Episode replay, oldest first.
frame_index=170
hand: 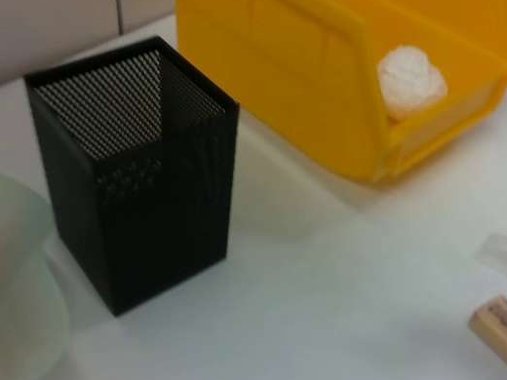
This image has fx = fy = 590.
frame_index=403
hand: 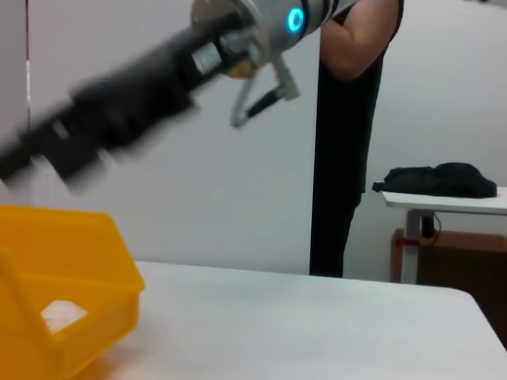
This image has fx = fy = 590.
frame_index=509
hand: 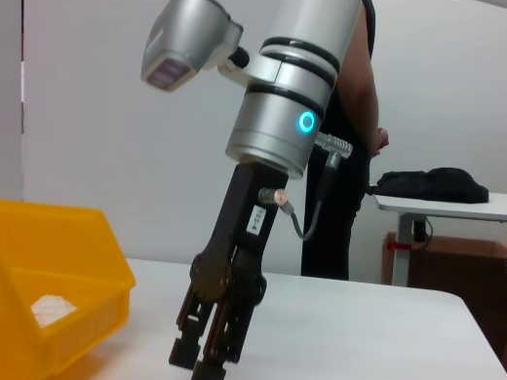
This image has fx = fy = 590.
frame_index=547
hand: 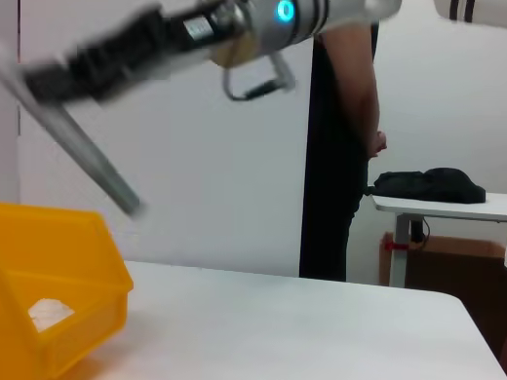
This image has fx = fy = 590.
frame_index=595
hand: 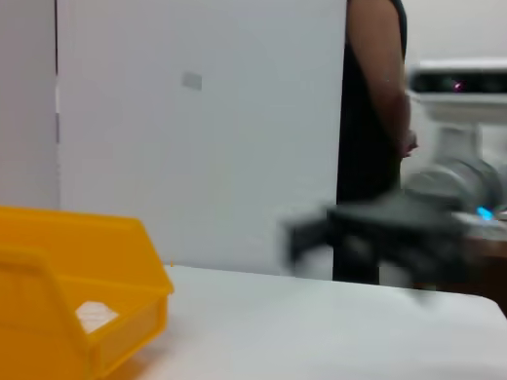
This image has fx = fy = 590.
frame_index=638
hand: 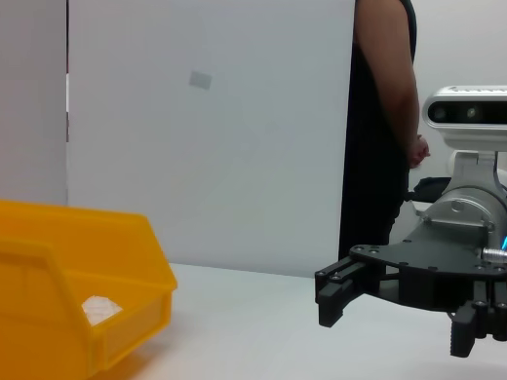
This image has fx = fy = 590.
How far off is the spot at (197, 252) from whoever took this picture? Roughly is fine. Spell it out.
eighty-five centimetres
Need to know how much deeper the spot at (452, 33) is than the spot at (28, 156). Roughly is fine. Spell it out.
one hundred seventy-one centimetres
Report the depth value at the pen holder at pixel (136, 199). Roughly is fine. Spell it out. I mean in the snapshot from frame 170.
twenty-five centimetres
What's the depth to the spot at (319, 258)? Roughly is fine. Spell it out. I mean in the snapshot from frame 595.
eighty-two centimetres
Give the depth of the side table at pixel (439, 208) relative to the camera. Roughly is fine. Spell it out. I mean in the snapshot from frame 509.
one hundred eighty-eight centimetres
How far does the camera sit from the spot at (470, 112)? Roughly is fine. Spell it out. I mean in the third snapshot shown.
two hundred fifty-four centimetres
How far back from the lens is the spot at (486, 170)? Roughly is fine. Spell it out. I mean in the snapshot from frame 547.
two hundred fifty-seven centimetres
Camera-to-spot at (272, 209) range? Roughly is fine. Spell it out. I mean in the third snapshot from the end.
eighty centimetres
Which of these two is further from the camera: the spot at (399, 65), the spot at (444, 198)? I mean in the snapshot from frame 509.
the spot at (399, 65)
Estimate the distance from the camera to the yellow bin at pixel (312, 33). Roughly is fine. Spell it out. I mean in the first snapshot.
thirty-three centimetres
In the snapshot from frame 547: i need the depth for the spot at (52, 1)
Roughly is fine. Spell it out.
eighty centimetres
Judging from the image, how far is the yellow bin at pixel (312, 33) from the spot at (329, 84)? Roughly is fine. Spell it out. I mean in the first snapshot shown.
three centimetres
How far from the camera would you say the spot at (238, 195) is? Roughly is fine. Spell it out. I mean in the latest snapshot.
eighty-three centimetres
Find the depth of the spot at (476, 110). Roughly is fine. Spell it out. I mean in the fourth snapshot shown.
two hundred fifty-five centimetres
